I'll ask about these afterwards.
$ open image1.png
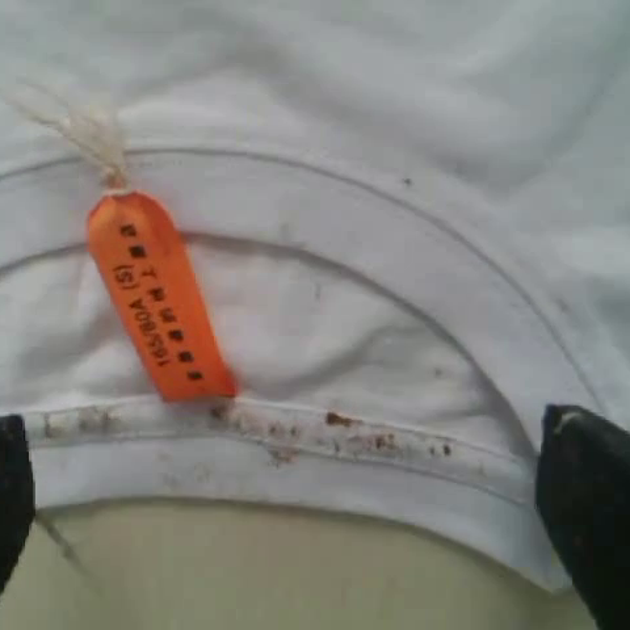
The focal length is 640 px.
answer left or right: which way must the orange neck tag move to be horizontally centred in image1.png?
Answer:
right
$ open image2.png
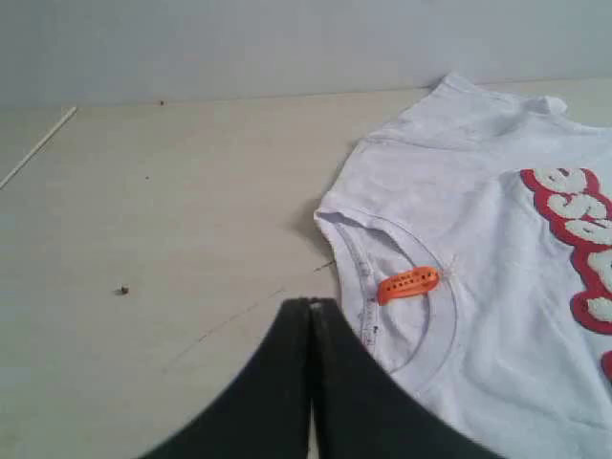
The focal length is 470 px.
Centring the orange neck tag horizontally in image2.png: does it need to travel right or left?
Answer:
left
